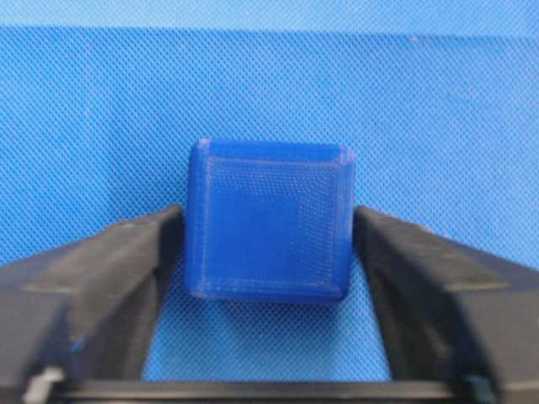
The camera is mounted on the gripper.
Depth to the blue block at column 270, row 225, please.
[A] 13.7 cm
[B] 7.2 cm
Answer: [A] 13.7 cm
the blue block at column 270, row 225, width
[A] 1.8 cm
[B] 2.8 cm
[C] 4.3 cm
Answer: [C] 4.3 cm
